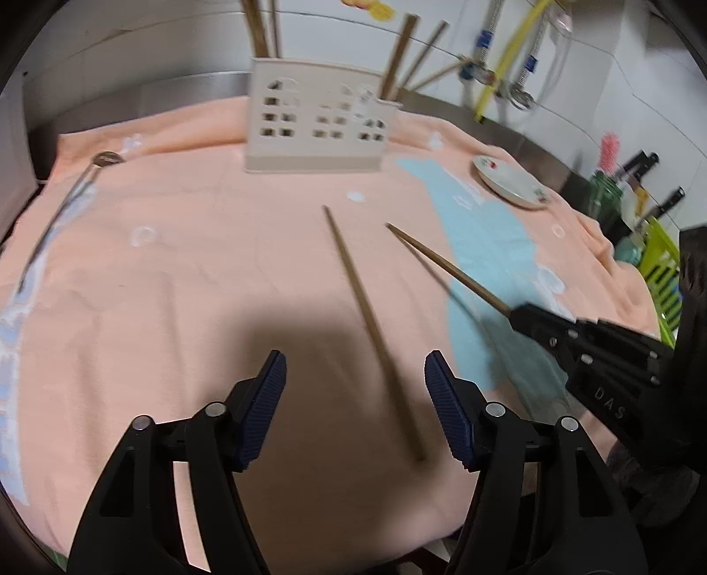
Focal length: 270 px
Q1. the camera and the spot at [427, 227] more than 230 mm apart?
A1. yes

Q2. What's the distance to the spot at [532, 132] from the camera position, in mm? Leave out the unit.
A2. 528

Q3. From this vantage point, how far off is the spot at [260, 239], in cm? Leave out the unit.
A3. 22.1

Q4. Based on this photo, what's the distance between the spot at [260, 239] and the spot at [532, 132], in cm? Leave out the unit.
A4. 73.3

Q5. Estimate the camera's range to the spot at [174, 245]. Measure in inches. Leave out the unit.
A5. 7.6

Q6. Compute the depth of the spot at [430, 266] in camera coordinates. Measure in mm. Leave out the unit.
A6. 250

